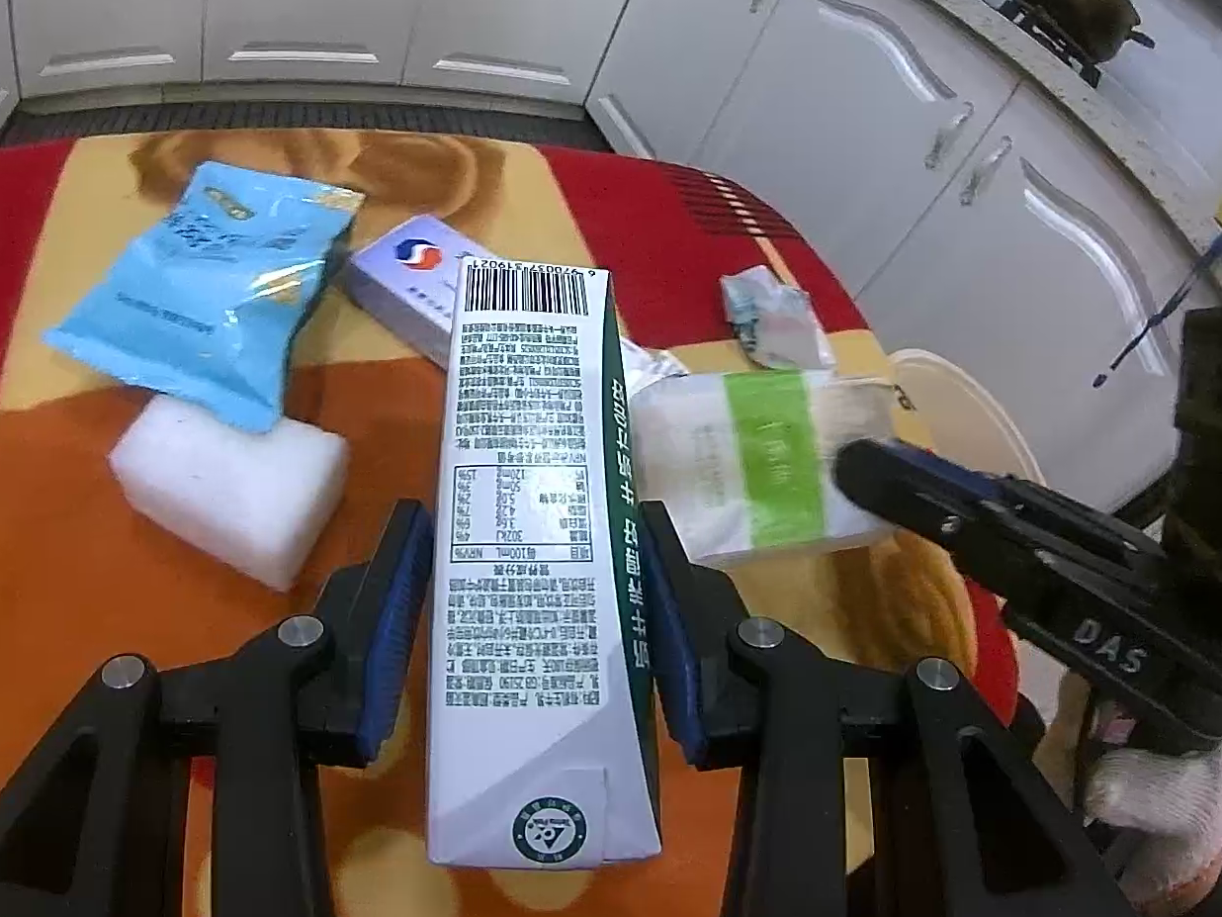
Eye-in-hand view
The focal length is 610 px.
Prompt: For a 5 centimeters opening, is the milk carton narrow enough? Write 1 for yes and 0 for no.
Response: 1

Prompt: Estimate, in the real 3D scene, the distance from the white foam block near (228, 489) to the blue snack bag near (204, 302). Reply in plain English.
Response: In the real scene, the white foam block and the blue snack bag are separated by 5.3 centimeters, point to point.

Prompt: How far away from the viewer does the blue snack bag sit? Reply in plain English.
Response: The camera's distance to the blue snack bag comes out to 15.2 centimeters.

